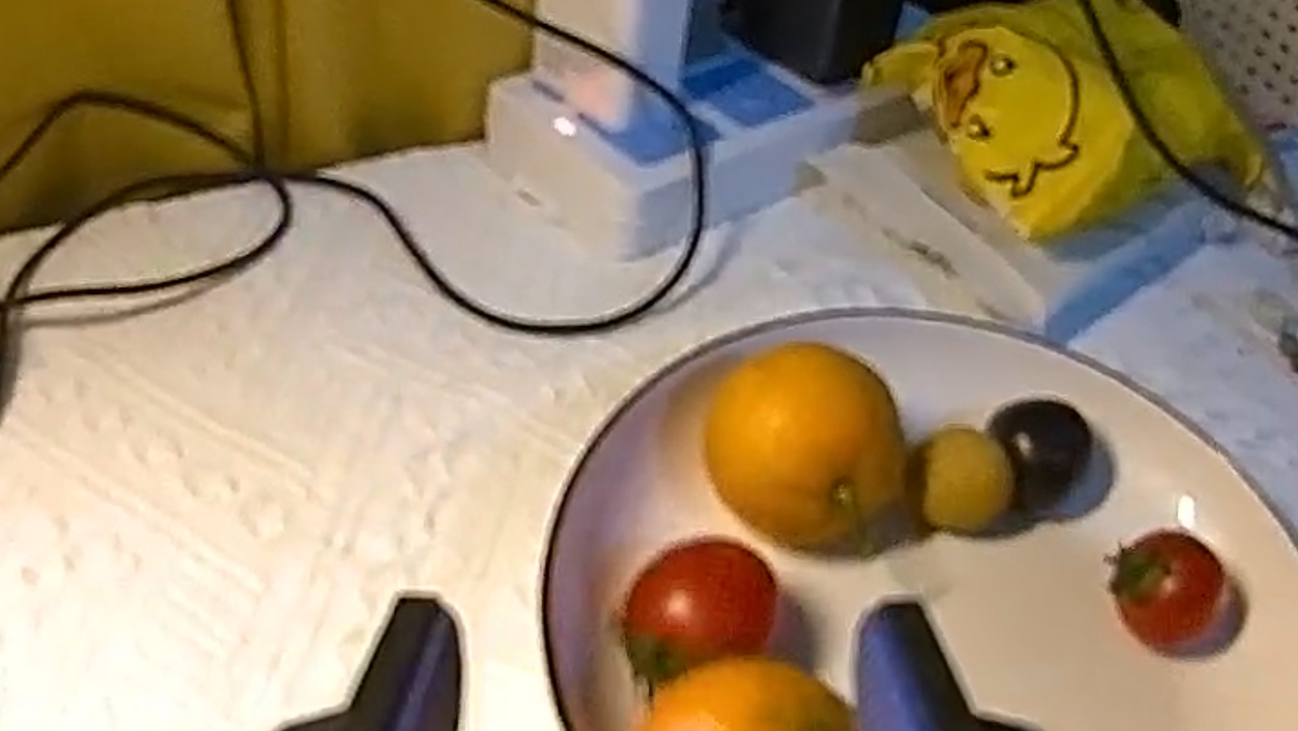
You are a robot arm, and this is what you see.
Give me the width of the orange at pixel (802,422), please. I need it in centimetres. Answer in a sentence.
Side to side, the width of the orange at pixel (802,422) is about 4.2 centimetres.
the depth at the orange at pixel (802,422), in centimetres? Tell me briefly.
The orange at pixel (802,422) sits 22.4 centimetres from the camera.
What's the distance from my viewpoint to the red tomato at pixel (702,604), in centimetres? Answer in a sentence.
The depth at the red tomato at pixel (702,604) is 20.3 centimetres.
